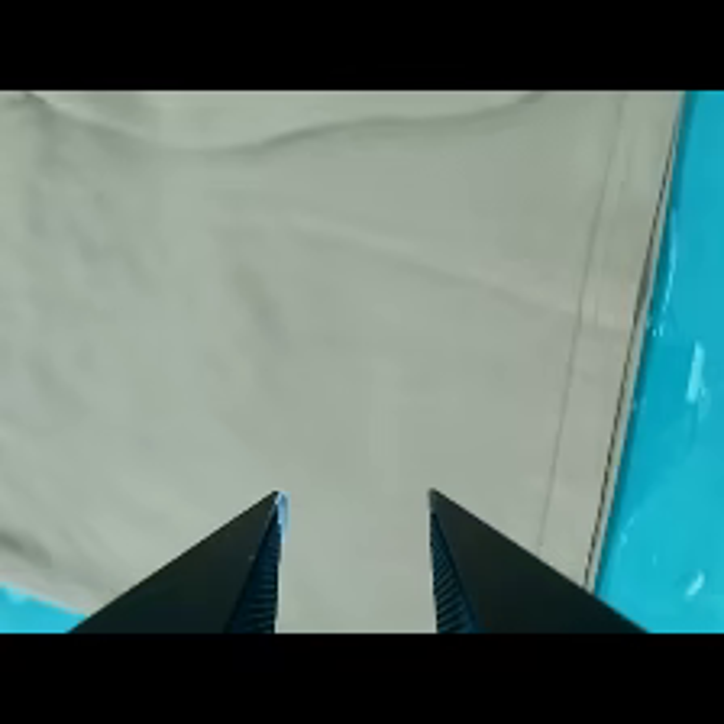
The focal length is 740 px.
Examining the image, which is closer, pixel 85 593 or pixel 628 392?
pixel 628 392

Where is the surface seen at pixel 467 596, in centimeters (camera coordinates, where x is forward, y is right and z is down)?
(12.8, 2.6, 3.3)

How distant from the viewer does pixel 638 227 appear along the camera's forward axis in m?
0.273

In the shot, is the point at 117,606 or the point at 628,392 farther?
the point at 628,392

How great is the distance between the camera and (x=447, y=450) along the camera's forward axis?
317 millimetres

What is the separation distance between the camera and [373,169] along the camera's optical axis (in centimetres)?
30.3

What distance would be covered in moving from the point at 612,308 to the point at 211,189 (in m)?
0.176

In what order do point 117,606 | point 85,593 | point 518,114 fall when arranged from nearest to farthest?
point 117,606 → point 518,114 → point 85,593

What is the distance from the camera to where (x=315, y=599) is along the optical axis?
14.00 inches

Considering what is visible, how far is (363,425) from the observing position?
1.075 feet

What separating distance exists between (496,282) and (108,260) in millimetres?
183

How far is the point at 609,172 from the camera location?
273 millimetres

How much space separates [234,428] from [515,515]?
13.3 cm

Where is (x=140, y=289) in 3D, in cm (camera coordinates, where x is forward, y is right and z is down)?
(35.3, -8.3, -5.4)

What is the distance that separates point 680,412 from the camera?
0.924 ft

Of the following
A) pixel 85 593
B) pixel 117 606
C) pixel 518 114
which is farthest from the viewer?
pixel 85 593

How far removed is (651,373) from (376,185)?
131mm

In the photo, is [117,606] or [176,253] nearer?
[117,606]

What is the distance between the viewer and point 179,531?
1.229 ft

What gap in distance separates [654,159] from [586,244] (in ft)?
0.117

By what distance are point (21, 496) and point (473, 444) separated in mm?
248

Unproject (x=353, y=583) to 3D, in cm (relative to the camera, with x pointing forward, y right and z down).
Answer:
(34.6, 1.8, 8.5)

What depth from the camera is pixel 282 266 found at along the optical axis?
32.5cm
